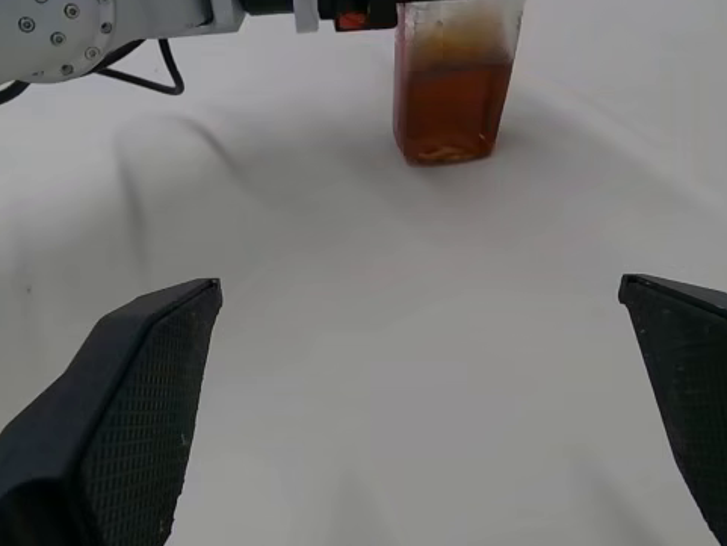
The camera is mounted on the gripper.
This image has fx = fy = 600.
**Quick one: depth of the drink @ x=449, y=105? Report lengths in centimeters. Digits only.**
30.8

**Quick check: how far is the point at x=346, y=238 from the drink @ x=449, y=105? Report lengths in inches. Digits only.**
3.5

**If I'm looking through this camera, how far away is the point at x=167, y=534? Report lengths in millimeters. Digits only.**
79

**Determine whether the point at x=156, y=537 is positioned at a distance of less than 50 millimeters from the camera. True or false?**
False

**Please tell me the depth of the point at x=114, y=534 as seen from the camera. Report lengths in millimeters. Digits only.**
64

